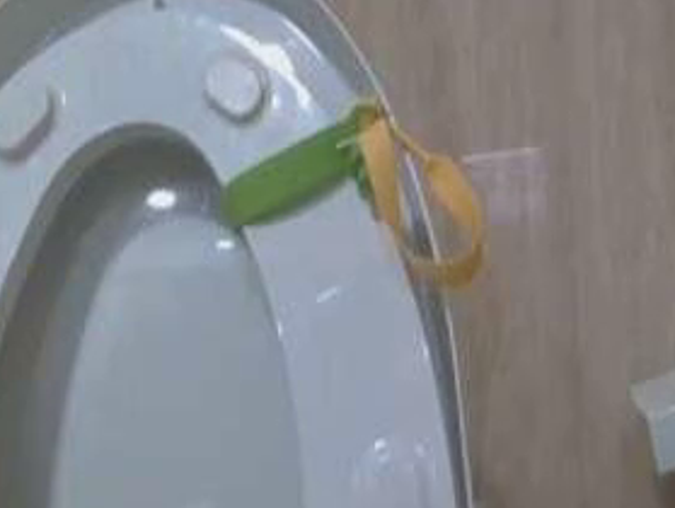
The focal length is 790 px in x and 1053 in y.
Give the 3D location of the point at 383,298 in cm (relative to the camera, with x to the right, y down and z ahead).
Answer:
(2.4, 1.7, 39.5)

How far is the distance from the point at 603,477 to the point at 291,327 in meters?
0.381

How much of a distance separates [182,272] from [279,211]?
8.7 centimetres

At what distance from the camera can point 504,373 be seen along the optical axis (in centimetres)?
68.8

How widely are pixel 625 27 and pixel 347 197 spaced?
0.381 m

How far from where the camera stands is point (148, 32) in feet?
1.658

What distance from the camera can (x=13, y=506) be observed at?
484 millimetres

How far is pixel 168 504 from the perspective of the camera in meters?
0.477

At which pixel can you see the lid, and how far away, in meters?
(119, 439), 0.491 meters

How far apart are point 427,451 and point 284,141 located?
0.166 metres

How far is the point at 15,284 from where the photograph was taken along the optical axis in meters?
0.482

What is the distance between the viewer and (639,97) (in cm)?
67.7

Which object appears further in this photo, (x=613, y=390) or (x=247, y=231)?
(x=613, y=390)

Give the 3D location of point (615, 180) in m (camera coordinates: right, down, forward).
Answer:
(0.247, -0.050, 0.677)

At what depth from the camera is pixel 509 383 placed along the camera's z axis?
0.687 meters

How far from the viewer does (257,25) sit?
0.492m

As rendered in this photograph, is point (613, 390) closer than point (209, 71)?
No
